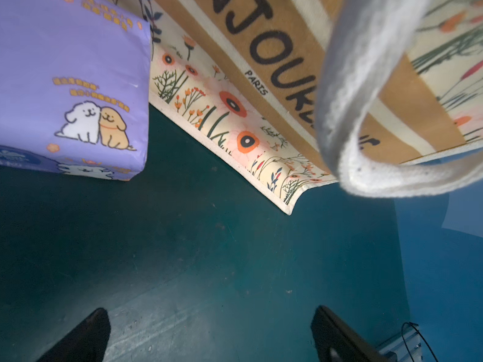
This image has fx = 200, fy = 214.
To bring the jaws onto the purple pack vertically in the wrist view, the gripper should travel 90 millimeters up.
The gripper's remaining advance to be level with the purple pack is 49 millimeters.
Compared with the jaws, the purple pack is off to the left.
